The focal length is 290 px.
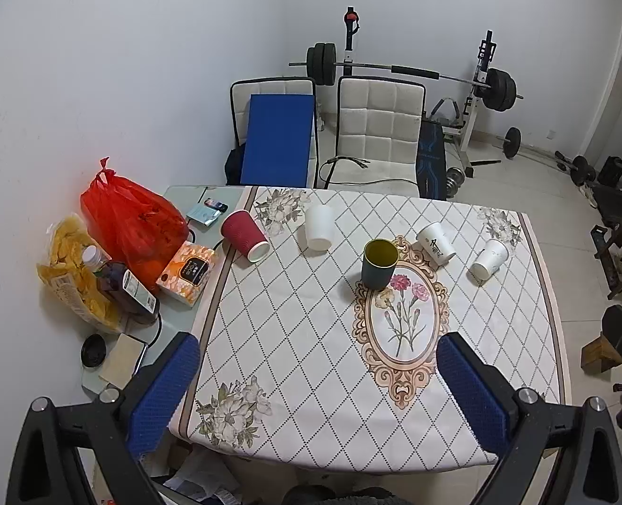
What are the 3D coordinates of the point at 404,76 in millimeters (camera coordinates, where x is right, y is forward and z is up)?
(741, 1922, 1408)

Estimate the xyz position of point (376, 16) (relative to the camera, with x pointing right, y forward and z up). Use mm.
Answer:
(473, 1570, 1741)

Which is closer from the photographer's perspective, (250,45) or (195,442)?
(195,442)

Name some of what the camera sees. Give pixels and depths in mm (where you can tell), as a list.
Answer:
- tabletop (295, 352): 571 mm
- dark green cylindrical cup (379, 264)

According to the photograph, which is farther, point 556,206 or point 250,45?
point 556,206

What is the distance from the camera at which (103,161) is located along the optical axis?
1.618 feet

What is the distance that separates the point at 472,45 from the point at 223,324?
2.48m

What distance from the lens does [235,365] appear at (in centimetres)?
55.8

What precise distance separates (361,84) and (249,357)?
1.20 m

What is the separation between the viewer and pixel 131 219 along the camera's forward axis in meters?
0.58

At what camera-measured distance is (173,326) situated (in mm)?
615

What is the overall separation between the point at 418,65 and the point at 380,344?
7.281 feet

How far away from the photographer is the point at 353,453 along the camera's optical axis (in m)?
0.44

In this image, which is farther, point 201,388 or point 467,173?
point 467,173

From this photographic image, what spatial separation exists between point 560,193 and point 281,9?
2.82m

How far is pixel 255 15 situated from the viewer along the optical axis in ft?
3.95

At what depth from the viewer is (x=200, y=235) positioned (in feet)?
2.54

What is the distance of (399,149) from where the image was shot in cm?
134.7
